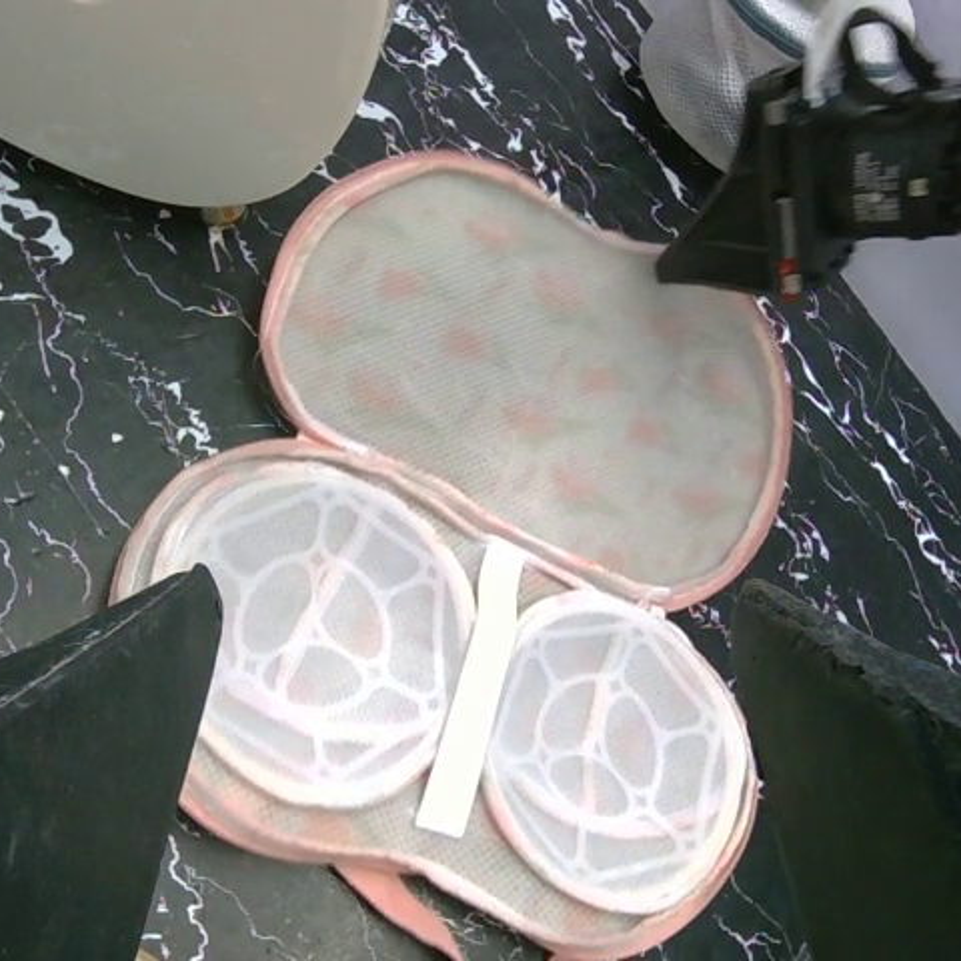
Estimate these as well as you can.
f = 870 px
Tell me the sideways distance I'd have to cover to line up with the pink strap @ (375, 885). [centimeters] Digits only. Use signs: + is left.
+4.2
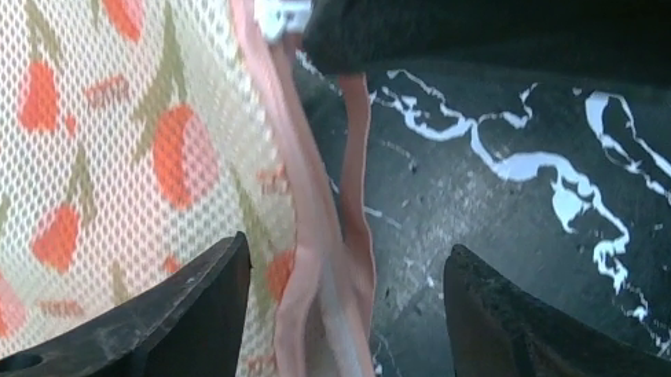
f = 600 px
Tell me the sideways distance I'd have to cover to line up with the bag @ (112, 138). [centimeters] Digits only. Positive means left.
+6.6
